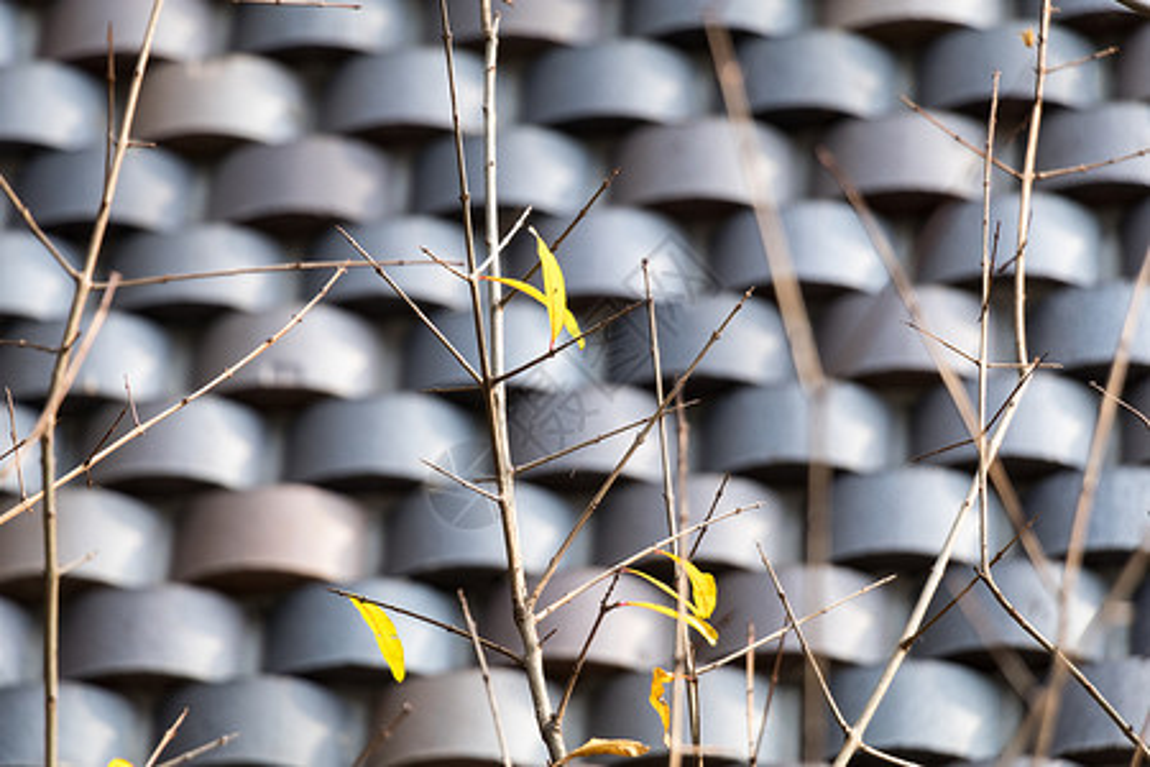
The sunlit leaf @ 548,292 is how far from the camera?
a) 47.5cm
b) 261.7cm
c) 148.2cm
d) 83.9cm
c
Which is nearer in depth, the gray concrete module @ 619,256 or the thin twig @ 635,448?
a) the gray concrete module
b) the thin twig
b
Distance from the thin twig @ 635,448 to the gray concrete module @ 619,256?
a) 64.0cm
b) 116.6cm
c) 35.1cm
b
